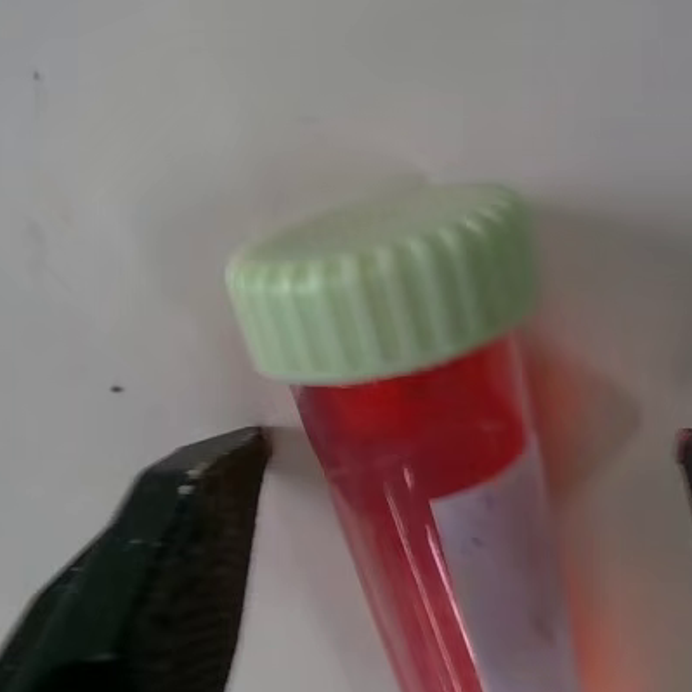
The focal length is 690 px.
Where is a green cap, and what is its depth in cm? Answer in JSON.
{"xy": [382, 302], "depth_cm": 7.0}
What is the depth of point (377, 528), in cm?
9.0
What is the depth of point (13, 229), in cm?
9.1
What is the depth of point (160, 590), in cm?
6.4
